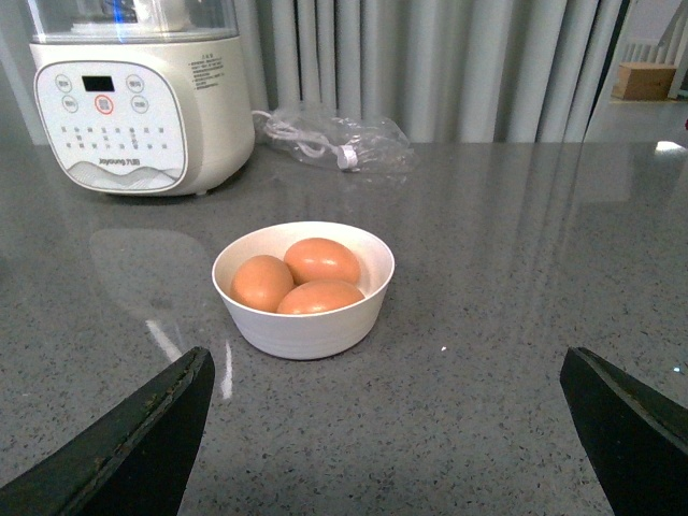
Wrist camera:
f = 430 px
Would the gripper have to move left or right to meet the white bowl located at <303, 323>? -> Left, no doubt.
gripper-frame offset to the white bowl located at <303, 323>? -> It's 31 millimetres left, 77 millimetres down and 112 millimetres forward in the gripper's frame.
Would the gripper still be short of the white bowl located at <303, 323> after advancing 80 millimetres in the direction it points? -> Yes.
